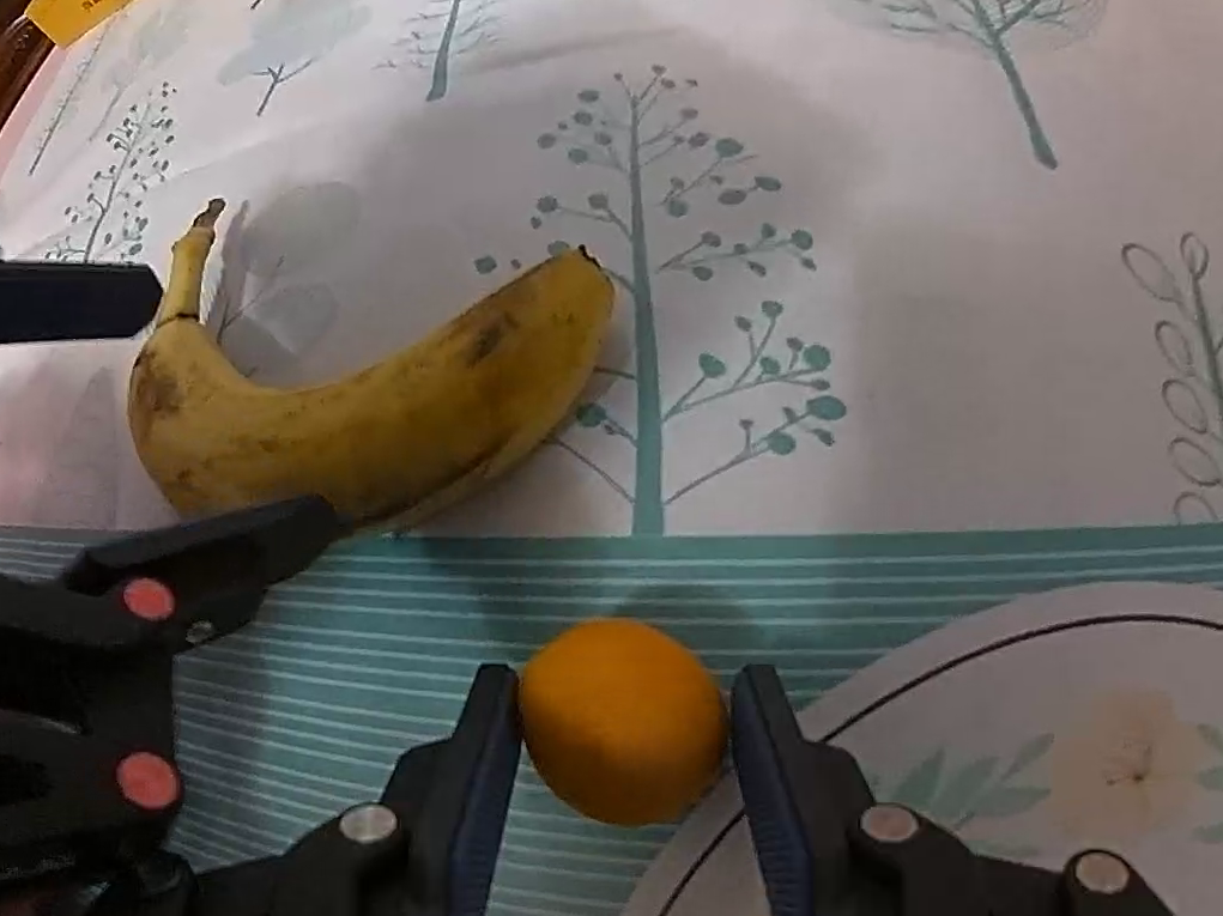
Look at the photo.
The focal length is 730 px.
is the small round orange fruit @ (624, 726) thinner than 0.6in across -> No.
